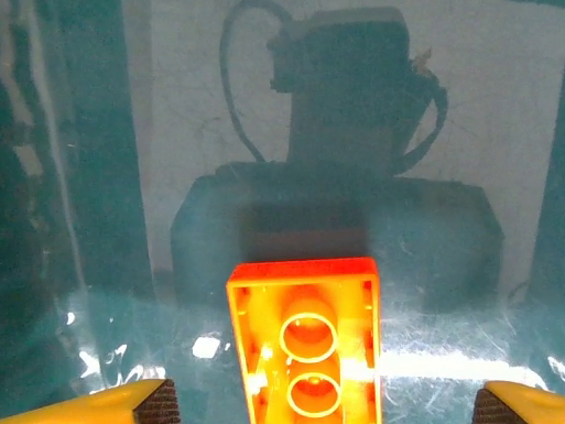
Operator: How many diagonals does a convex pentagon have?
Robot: Five diagonals
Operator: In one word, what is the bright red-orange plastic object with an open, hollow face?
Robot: Brick
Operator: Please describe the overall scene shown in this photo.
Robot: A bright, hollow plastic piece rests on a glossy, scratched surface with a blue-green tint. A dark reflection or shadow of equipment with cables is visible on the surface above it, and bright glare appears around the lower part. Yellow-orange fingertips with dark pads enter from the two lower corners.
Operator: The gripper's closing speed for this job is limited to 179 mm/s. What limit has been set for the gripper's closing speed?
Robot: 179 mm/s
Operator: How far ahead of the fingertips, along the gripper's axis, is the orange brick @ [311, 382]?
Robot: about 0.012 m
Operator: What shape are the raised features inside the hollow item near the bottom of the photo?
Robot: They are hollow round tubes with circular rims.
